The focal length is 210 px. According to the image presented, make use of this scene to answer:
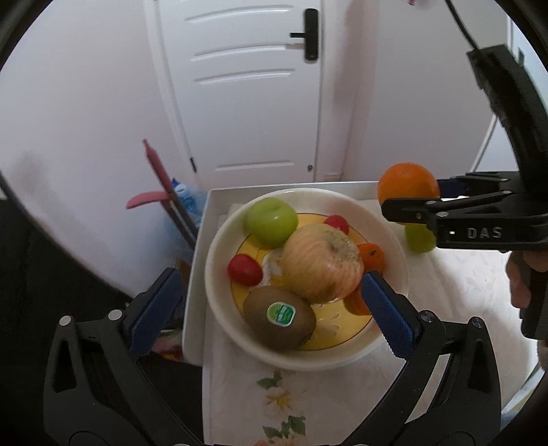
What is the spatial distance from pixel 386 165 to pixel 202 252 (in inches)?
32.03

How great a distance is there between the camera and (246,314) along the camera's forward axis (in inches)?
6.22

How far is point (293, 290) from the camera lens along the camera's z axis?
16.0 cm

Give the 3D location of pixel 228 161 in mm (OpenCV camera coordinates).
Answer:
(-267, -298, 1230)

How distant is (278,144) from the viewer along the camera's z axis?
1163mm

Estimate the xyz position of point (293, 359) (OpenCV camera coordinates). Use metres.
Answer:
(0.016, 0.115, 0.133)

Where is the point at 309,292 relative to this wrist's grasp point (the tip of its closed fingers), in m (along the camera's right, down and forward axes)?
(0.028, 0.028, 0.020)

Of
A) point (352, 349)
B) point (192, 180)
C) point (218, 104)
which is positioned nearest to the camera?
point (352, 349)

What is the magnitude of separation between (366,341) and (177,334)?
0.60 meters

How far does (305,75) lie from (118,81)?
0.83 meters

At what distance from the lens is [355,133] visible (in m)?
1.04

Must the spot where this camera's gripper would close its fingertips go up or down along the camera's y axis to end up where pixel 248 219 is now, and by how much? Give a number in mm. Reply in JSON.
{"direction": "up", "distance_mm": 26}

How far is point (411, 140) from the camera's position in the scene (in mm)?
569

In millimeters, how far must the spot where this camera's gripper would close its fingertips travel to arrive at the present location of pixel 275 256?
95

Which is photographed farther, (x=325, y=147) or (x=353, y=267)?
(x=325, y=147)

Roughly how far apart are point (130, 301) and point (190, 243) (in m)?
0.22

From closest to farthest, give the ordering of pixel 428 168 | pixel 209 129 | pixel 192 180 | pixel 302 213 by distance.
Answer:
1. pixel 302 213
2. pixel 428 168
3. pixel 209 129
4. pixel 192 180

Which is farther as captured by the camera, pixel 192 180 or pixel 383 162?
pixel 192 180

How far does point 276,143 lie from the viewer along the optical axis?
3.798 ft

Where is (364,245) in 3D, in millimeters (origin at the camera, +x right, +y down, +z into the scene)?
(93, 35, 198)

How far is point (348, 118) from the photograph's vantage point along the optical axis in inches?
41.04

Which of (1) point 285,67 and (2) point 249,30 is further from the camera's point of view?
(1) point 285,67

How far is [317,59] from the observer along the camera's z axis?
0.80 m

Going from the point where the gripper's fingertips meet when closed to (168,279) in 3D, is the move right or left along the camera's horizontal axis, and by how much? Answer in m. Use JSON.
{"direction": "left", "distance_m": 0.052}

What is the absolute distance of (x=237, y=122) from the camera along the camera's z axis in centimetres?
104.2

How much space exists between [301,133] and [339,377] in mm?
1137

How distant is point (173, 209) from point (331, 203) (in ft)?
1.07
